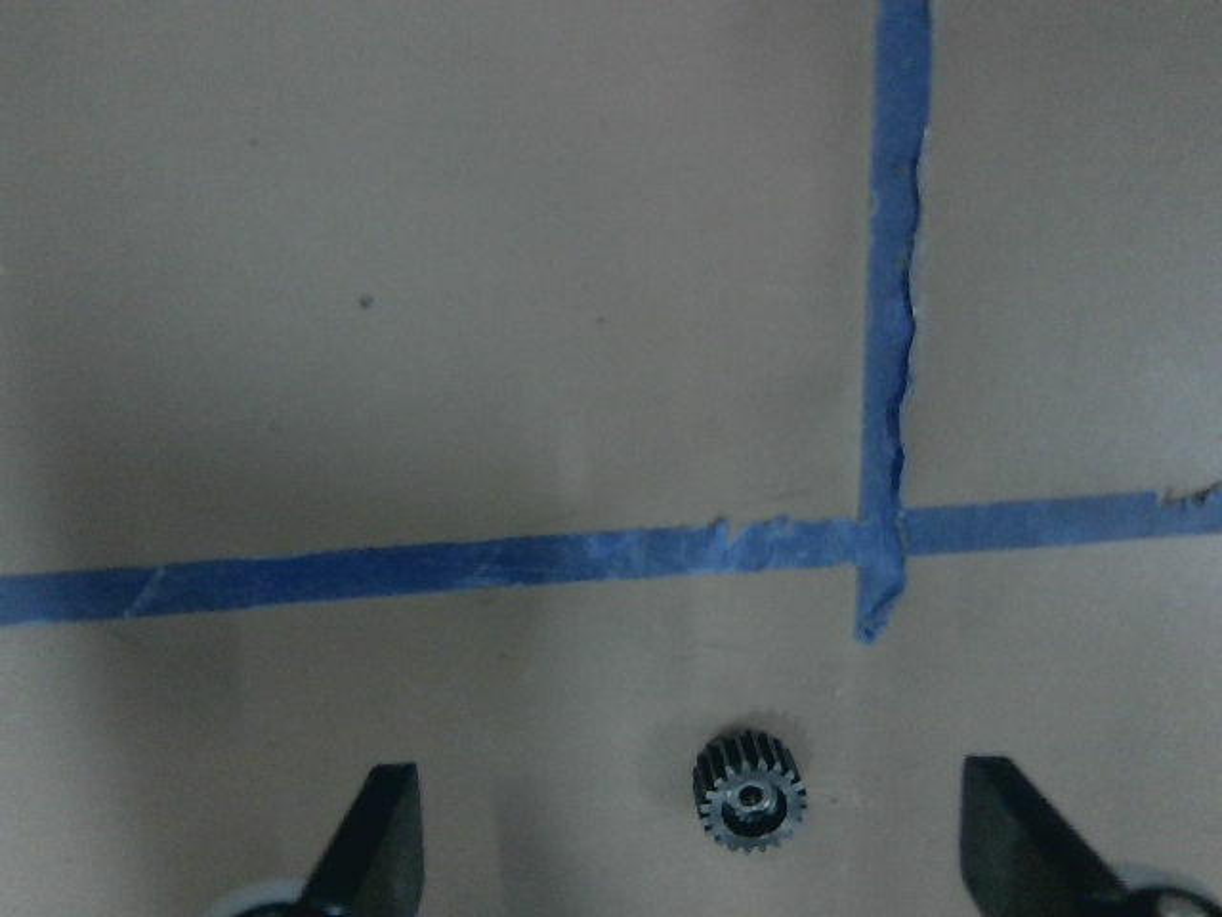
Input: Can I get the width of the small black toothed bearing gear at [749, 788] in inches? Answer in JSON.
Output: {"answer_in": 0.8}
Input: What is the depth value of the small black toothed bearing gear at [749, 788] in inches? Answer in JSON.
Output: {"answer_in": 7.0}
